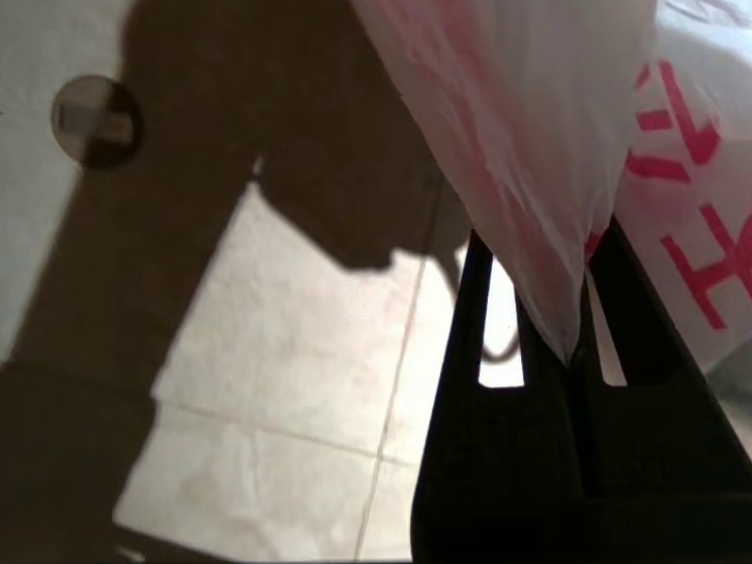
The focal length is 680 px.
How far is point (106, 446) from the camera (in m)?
0.486
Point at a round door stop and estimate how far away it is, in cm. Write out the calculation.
Position in the image: (96, 112)
Endpoints: (96, 76), (96, 168)
Apparent size = 168 - 76 = 92 px
Actual size ≈ 6.0 cm
Depth = focal length · actual size / apparent size = 680 · 6.0 / 92 = 44.3 cm
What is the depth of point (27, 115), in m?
0.448
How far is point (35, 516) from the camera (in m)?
0.502
